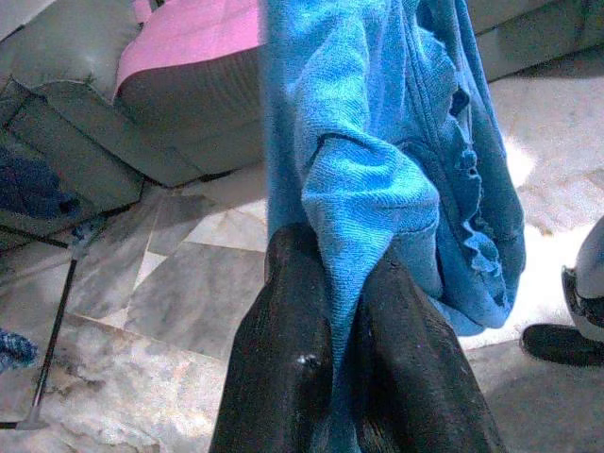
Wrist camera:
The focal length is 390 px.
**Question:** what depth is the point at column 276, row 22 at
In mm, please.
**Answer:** 97 mm.

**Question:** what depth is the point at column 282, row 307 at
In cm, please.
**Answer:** 6.3 cm.

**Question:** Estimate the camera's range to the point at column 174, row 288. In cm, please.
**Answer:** 107.0 cm.

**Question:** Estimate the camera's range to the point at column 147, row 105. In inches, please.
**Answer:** 36.2 in.

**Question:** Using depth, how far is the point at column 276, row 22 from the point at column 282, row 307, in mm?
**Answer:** 74 mm.

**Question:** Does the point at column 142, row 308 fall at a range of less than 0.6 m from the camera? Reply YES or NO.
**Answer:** NO.

